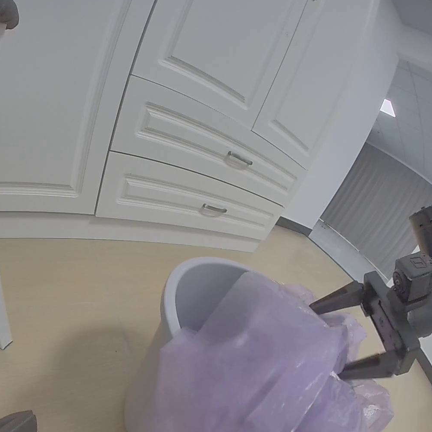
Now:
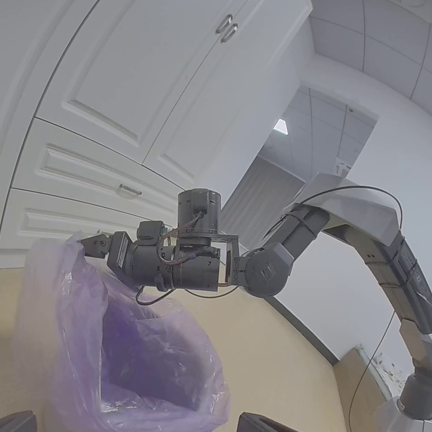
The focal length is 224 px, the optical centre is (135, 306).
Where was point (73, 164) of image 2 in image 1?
[177, 126]
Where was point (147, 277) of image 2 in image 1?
moved
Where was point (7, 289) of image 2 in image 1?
[103, 260]
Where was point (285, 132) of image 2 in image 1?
[392, 114]
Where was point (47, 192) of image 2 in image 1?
[149, 157]
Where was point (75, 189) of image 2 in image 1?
[179, 155]
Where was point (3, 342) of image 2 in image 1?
[92, 311]
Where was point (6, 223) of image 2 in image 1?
[104, 190]
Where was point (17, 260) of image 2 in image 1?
[116, 232]
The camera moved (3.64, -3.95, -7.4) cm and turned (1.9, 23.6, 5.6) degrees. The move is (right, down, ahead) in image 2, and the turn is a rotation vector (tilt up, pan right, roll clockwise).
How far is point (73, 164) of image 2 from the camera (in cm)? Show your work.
In image 1: (177, 126)
Lens distortion: too large to triangulate
Depth by eye ≈ 54.1 cm
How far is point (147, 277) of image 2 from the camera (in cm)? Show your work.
In image 1: it moved, so can't triangulate
Depth by eye ≈ 29.8 cm
